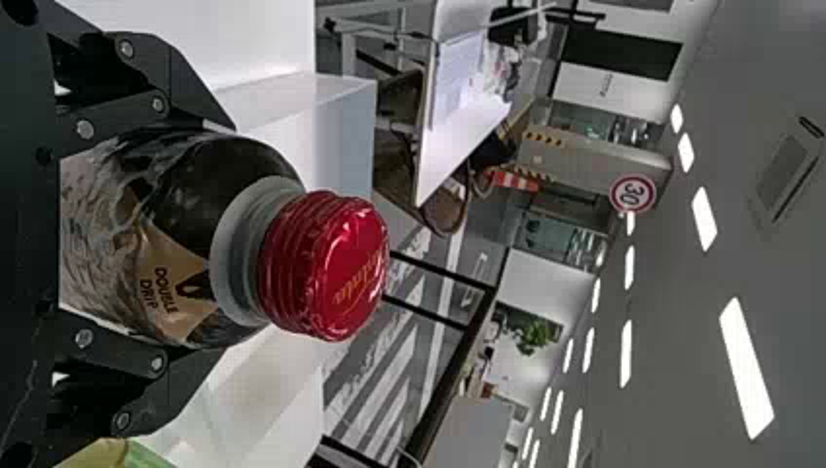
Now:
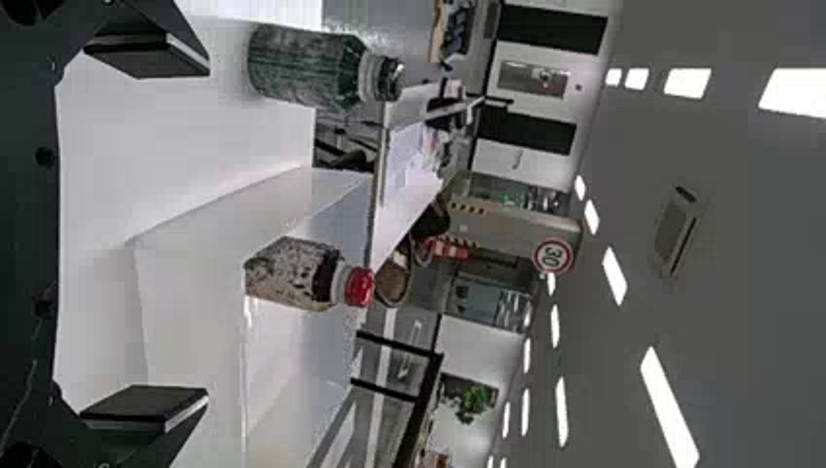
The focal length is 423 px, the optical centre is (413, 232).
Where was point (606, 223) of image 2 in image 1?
[702, 160]
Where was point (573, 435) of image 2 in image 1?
[636, 377]
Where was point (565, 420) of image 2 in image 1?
[629, 362]
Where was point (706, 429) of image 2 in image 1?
[788, 390]
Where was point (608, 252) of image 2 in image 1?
[700, 192]
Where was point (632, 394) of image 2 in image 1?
[705, 345]
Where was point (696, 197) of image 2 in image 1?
[822, 132]
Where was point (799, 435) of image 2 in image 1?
out of view
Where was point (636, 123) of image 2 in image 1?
[759, 40]
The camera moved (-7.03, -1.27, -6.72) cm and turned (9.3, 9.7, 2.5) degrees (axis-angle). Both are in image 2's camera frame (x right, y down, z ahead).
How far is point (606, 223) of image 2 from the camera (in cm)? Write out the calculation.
In image 1: (702, 160)
Lens distortion: small
With the camera's turn undone = (702, 160) rotated by (-9.3, -9.7, -2.5) degrees = (602, 223)
Parallax in x = 602 - 606 = -4 px, too small to triangulate
Estimated depth: about 675.1 cm
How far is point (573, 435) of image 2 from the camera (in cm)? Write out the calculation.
In image 1: (636, 377)
Lens distortion: small
With the camera's turn undone = (636, 377) rotated by (-9.3, -9.7, -2.5) degrees = (570, 436)
Parallax in x = 570 - 573 = -3 px, too small to triangulate
Estimated depth: about 575.1 cm
